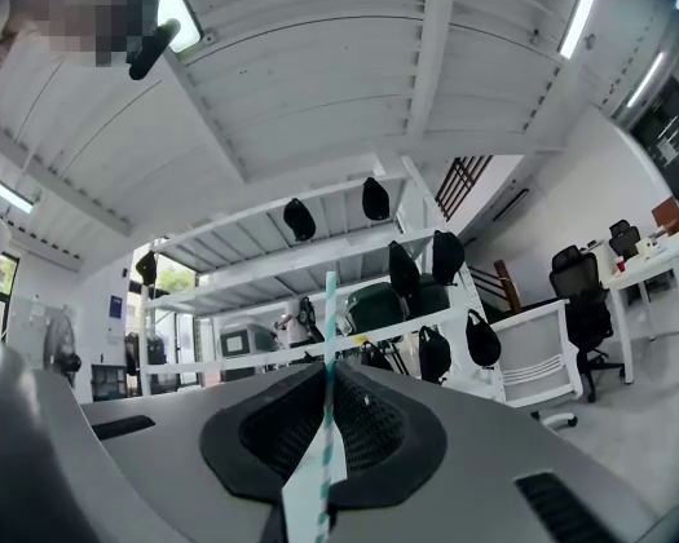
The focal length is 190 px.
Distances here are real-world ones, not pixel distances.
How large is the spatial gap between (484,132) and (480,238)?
10.557ft

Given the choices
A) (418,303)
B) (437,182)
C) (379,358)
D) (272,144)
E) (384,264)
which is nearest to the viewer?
(379,358)

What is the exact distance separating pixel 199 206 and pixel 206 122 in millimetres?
1051

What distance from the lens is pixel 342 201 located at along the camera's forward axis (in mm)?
1238

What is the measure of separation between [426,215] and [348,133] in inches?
53.43

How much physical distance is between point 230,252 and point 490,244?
17.476ft

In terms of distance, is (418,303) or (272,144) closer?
(418,303)

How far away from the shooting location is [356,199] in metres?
1.259

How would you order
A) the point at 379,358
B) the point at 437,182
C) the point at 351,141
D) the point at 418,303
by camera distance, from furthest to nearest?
the point at 437,182 > the point at 351,141 > the point at 418,303 > the point at 379,358

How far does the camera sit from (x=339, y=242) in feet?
5.558

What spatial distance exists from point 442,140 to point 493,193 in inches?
75.55

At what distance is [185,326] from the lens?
469.9cm

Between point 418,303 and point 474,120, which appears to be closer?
point 418,303

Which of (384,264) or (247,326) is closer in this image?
(247,326)

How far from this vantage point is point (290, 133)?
1641mm

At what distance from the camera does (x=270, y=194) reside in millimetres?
1919

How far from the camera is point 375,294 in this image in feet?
3.409

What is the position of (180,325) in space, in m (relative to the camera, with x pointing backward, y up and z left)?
(-4.559, -1.588, 4.587)

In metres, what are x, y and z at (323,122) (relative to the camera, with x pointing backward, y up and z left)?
(-1.615, 1.450, 0.132)

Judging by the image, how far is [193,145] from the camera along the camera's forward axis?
1.392 metres

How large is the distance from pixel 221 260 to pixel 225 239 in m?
0.360

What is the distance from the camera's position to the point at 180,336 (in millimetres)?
4457

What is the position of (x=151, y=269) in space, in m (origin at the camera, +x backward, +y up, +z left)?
(-1.020, 0.009, 1.294)
